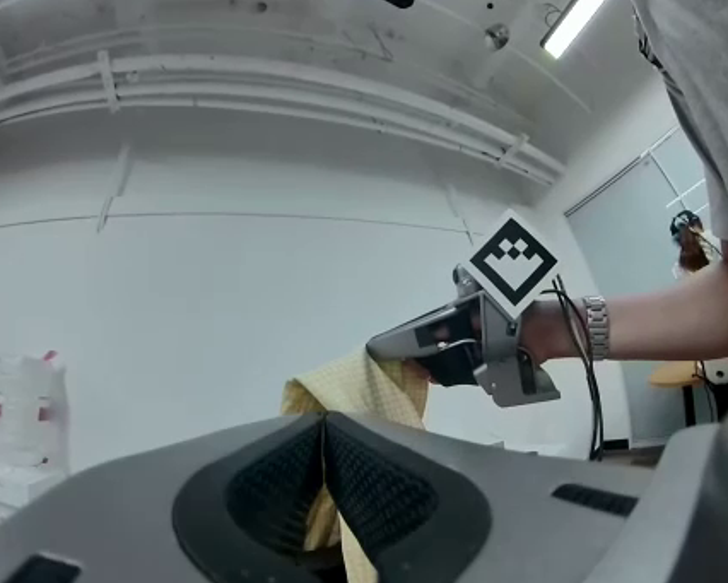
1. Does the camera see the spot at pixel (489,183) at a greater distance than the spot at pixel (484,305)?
yes
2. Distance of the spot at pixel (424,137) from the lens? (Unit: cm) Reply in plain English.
Along the camera's viewing axis, the spot at pixel (424,137) is 173.3cm out.
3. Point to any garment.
(366,390)
